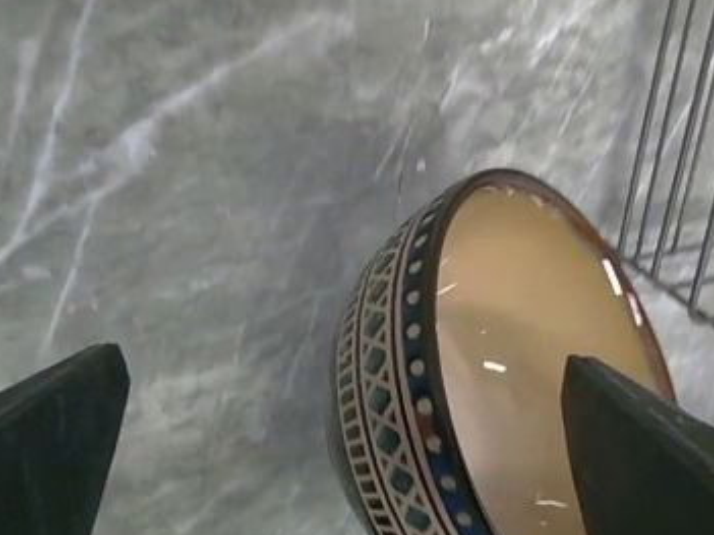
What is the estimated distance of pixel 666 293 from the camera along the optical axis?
46.7 cm

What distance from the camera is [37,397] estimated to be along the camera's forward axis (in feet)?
0.375

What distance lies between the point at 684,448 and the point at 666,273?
38.8 centimetres

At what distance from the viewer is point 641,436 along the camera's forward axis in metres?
0.104

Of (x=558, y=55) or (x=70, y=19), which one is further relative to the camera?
(x=558, y=55)

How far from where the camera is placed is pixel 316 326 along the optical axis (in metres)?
0.341

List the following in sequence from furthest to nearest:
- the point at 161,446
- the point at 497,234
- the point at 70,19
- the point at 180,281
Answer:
the point at 161,446
the point at 180,281
the point at 70,19
the point at 497,234

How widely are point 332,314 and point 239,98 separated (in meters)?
0.104

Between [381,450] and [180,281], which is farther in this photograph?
[180,281]

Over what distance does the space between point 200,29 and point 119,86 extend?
3.4cm

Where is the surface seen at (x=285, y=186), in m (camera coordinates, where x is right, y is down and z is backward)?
(-0.027, -0.031, -0.309)

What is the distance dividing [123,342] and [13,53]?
0.358ft

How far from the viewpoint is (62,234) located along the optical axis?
27.2 cm

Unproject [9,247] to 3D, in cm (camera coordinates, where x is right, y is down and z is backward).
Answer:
(-11.5, -0.7, -26.5)

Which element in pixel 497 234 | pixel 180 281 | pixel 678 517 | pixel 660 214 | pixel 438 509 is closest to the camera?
pixel 678 517

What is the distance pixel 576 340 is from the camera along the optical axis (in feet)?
0.713

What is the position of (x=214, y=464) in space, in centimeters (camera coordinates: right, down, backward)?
(-6.1, 8.4, -34.1)

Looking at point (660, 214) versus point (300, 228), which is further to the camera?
point (660, 214)

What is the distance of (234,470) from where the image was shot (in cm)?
34.8

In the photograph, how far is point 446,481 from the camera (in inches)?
5.72

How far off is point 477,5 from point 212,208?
5.32 inches

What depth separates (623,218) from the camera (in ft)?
1.372

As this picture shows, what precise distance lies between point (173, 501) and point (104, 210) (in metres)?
0.134
